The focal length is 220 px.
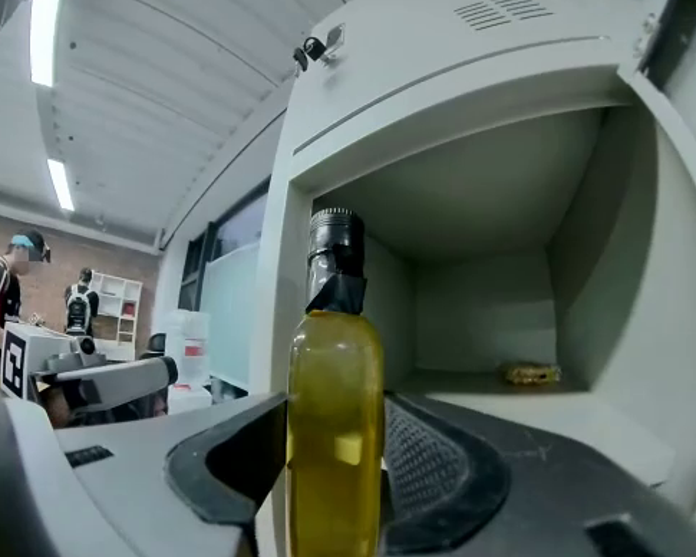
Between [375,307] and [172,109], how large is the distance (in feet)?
7.640

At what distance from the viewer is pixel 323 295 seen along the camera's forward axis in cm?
10.3

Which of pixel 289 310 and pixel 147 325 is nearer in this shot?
pixel 289 310

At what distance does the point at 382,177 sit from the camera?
19.0 cm

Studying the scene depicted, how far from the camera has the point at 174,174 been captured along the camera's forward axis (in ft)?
6.645

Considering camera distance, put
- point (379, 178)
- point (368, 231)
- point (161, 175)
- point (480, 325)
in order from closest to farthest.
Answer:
point (379, 178)
point (368, 231)
point (480, 325)
point (161, 175)

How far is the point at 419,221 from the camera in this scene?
10.98 inches

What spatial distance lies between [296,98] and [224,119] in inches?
79.17

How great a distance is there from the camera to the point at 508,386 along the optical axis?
10.24 inches

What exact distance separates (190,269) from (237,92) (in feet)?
9.161

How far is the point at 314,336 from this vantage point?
0.093 m

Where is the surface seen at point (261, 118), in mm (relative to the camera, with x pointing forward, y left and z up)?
(1421, 665, 1277)

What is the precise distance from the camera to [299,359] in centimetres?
8.9

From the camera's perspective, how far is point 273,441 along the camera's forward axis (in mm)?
76

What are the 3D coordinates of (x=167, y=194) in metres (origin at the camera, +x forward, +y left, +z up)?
(2.358, 2.502, 1.200)

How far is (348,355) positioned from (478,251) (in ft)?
1.286

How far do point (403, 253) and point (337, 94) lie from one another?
29.5 centimetres

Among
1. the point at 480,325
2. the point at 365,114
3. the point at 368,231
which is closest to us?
the point at 365,114

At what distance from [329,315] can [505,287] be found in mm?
431

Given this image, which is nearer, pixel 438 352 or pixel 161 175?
pixel 438 352

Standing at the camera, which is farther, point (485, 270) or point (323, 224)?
point (485, 270)

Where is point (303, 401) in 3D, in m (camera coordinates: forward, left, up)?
(0.084, 0.019, -0.053)

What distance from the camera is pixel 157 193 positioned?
7.471 feet
